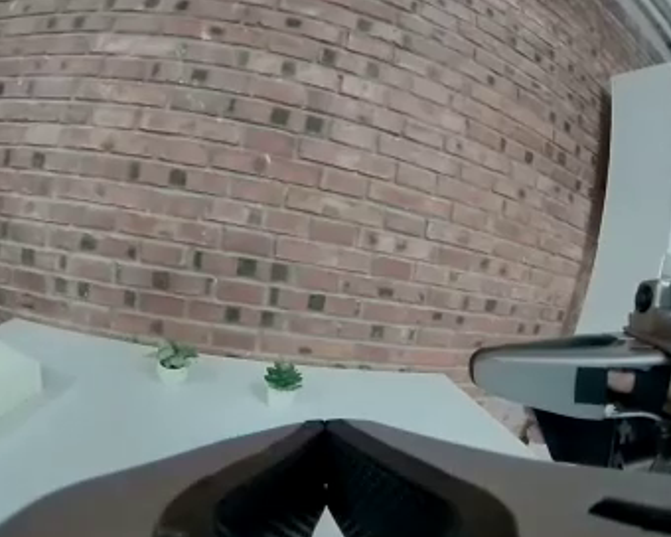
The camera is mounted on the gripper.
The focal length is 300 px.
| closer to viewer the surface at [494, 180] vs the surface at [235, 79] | surface at [235, 79] |
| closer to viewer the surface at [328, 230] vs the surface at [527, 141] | surface at [328, 230] |
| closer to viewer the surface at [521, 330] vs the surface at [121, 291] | surface at [121, 291] |
